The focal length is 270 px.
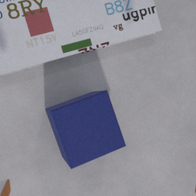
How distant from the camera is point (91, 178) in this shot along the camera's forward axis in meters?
0.25

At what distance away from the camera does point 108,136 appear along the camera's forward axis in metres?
0.21

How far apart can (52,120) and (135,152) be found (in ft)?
0.33

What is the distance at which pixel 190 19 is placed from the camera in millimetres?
283

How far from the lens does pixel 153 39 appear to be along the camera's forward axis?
27.1 centimetres

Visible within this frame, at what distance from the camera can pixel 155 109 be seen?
10.68 inches

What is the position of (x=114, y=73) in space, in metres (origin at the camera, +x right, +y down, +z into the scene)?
(0.016, -0.024, 0.259)

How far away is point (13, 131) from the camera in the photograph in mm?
232

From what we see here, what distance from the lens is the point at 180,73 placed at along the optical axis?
0.28m

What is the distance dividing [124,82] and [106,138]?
74mm

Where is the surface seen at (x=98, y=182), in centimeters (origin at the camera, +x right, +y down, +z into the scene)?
(0.0, 8.0, 25.4)

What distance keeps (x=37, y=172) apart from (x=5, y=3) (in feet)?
0.49

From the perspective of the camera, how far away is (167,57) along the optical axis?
275 mm

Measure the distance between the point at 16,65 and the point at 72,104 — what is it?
0.06 metres

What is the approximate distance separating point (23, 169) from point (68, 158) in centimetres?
5.9

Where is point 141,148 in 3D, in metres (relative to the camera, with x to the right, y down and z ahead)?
(0.043, 0.050, 0.267)

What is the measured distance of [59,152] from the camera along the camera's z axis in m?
0.24
